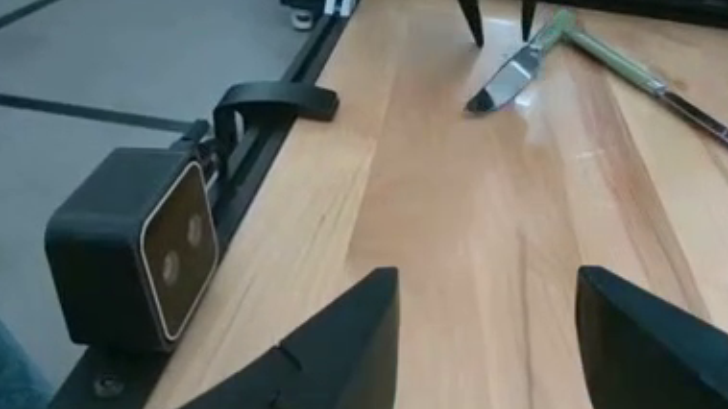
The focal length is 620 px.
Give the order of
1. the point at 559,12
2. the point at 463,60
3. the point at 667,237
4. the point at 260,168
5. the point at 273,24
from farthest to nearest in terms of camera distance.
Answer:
the point at 273,24
the point at 559,12
the point at 463,60
the point at 260,168
the point at 667,237

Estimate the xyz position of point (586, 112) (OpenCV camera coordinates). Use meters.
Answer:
(0.132, -0.054, 0.355)

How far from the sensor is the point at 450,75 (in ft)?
1.270

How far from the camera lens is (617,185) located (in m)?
0.292

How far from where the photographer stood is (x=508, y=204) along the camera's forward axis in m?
0.274

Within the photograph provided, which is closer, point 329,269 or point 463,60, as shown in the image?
point 329,269

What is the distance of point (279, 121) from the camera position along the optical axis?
0.325m

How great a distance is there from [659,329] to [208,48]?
229.8 centimetres

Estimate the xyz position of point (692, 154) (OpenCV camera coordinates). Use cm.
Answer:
(17.8, -2.7, 32.0)

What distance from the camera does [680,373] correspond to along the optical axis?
0.068m

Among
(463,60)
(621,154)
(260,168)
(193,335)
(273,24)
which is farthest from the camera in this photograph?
(273,24)

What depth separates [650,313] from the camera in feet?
0.266

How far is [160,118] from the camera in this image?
1.818 m

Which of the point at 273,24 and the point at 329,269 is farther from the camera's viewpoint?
the point at 273,24

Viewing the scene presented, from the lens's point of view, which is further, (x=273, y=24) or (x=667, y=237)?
(x=273, y=24)

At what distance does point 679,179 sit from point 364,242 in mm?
168

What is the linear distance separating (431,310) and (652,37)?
36.9 centimetres

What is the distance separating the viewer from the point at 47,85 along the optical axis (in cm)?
194.9

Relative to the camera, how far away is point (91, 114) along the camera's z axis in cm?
182.7

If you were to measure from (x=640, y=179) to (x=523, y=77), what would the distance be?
116mm

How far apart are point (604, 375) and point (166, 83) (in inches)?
81.12

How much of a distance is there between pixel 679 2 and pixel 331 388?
0.555 metres

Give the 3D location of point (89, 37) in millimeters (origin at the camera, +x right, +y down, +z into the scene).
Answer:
(-953, -587, 2261)
